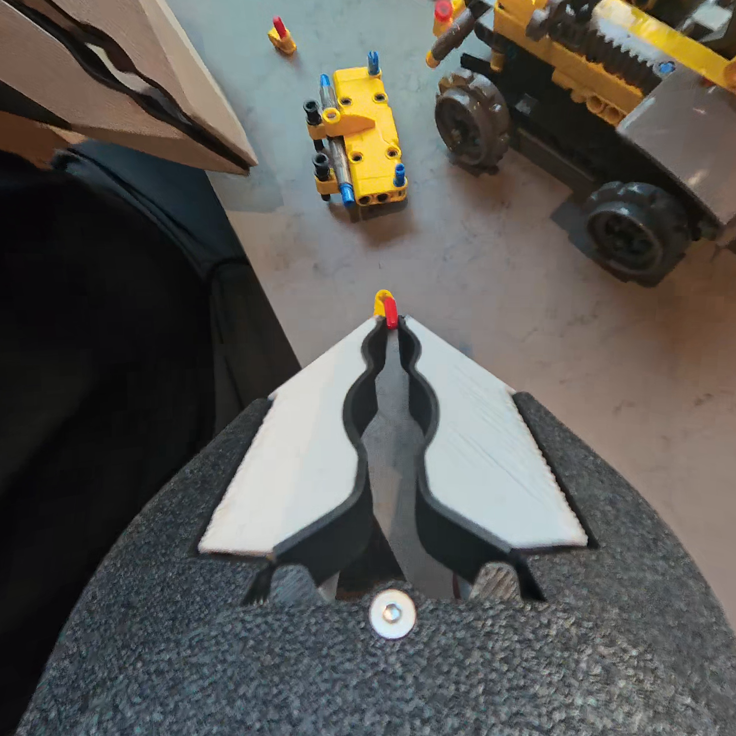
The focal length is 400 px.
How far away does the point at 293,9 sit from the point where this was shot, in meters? 0.226 meters, roughly.
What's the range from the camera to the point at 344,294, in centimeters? I'd say 18.9 centimeters.
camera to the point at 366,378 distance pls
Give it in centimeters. About 10.3 centimeters from the camera.
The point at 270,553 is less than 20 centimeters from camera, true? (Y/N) Y
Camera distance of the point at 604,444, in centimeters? Roughly 15.0 centimeters.
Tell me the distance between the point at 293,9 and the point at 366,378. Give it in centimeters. Roughly 24.5 centimeters in a straight line.
